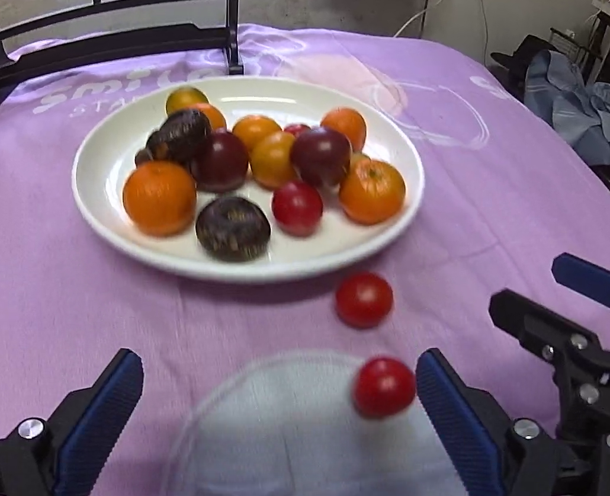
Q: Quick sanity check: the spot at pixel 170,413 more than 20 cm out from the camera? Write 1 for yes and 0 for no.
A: 0
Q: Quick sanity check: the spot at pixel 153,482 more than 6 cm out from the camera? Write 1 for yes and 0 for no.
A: 1
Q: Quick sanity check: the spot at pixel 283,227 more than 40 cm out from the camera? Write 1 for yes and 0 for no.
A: 0
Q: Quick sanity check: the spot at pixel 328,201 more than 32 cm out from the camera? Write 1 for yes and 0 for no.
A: 0
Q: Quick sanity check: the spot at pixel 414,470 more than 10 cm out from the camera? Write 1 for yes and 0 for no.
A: 1
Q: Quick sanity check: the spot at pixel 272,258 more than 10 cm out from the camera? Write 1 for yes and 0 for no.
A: 1
